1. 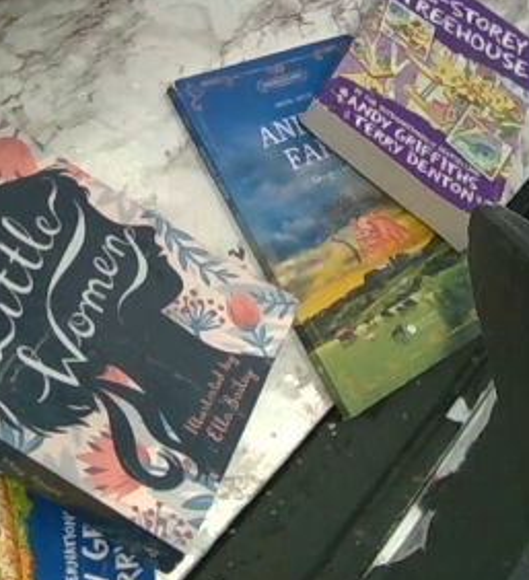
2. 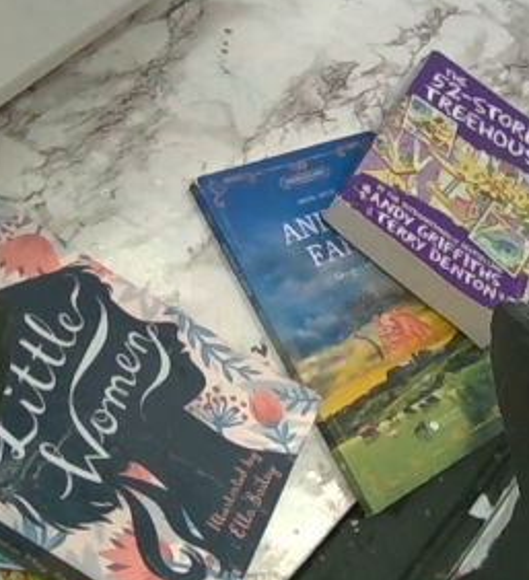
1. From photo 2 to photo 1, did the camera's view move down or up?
down
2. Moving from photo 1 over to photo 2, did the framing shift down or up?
up
